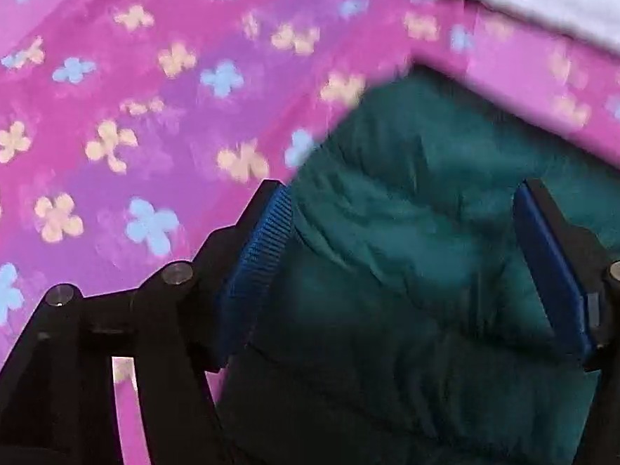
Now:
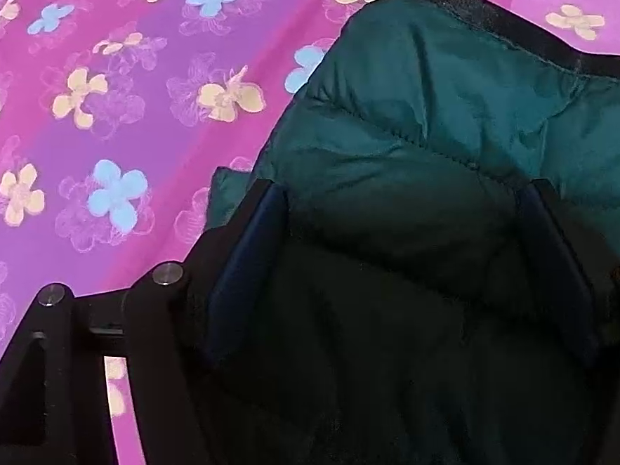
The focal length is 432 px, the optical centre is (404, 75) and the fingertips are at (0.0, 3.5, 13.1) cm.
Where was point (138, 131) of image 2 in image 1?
[167, 179]
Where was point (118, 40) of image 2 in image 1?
[142, 103]
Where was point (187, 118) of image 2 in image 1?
[209, 174]
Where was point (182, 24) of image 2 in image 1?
[198, 99]
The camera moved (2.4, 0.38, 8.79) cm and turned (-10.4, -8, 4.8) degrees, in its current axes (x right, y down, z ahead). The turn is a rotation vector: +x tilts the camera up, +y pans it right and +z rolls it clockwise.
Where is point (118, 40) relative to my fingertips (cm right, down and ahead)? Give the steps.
Same point in image 1: (142, 103)
Lens distortion: too large to triangulate
Depth ≈ 24.1 cm
Right of the camera ≈ -19.0 cm
Down from the camera ≈ -2.3 cm
Offset = (right, down, depth) − fingertips = (-19.0, -2.3, 24.1) − (0.0, 3.5, 13.1) = (-19.0, -5.8, 11.0) cm
Between the fingers? no
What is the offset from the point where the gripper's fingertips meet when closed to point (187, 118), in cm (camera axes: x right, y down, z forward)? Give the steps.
Same point in image 1: (209, 174)
Lens distortion: significant, but it mostly cancels in the depth
Without the rotation = (209, 174) rotated by (10.4, 8, -4.8) degrees = (287, 103)
Disparity in x = 287 − 187 = 100 px
Pixels from centre = 287 − 404 = -117 px
Depth = (focal length × move right − pixels from centre × move ahead) / disparity = (432 × 2.4 − (-117) × 8.79) / 100 = (1036.8 − (-1028.43)) / 100 = 2065.23 / 100 = 20.7 cm
Right of the camera ≈ -11.5 cm
Down from the camera ≈ 2.3 cm
Offset = (right, down, depth) − fingertips = (-11.5, 2.3, 20.7) − (0.0, 3.5, 13.1) = (-11.5, -1.2, 7.6) cm
Between the fingers? no
